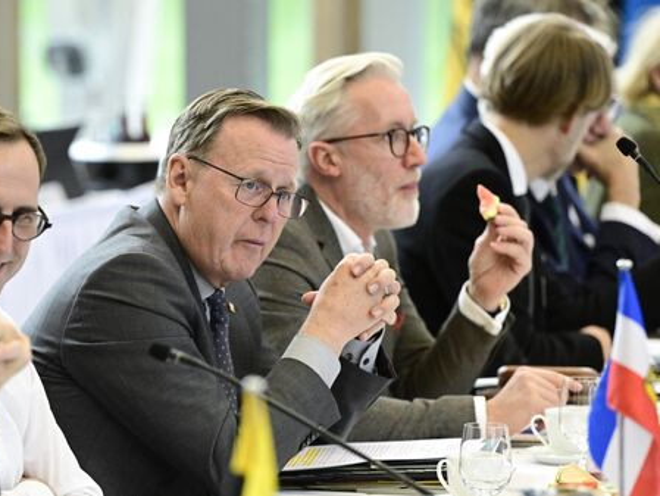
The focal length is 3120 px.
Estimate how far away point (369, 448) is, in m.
5.358
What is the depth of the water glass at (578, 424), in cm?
554.3
